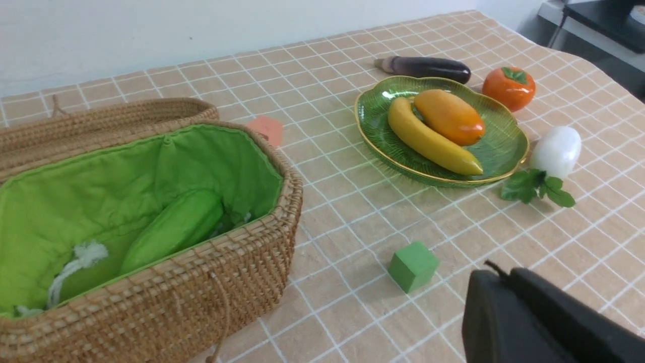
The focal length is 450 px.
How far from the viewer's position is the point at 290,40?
88.7cm

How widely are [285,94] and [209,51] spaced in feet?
0.534

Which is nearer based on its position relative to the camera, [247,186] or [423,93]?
[247,186]

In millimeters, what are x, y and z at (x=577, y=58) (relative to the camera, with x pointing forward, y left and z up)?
(1038, -571, 291)

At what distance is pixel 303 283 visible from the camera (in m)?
0.481

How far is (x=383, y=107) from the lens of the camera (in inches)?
28.36

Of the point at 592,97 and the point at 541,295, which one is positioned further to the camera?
the point at 592,97

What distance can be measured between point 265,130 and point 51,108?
1.015 feet

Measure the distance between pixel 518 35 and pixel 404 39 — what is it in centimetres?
31.3

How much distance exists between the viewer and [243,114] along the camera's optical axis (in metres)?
0.698

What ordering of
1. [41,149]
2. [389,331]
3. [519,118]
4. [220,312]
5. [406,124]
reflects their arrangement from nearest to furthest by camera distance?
1. [220,312]
2. [389,331]
3. [41,149]
4. [406,124]
5. [519,118]

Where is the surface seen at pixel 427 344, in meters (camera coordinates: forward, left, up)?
(0.449, -0.100, -0.155)

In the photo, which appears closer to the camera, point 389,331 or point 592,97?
point 389,331

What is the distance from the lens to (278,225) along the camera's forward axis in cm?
37.0

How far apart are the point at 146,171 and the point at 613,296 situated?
53.3 cm

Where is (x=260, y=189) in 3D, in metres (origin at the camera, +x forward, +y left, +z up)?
(0.436, 0.063, -0.003)

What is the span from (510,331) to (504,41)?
1105 mm

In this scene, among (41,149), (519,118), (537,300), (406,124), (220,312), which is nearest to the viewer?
(537,300)

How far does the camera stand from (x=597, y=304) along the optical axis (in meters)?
0.518

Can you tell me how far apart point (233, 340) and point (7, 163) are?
32.0cm

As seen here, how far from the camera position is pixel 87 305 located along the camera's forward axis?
294 mm

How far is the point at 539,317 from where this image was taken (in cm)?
9.3

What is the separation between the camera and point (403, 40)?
0.982 metres
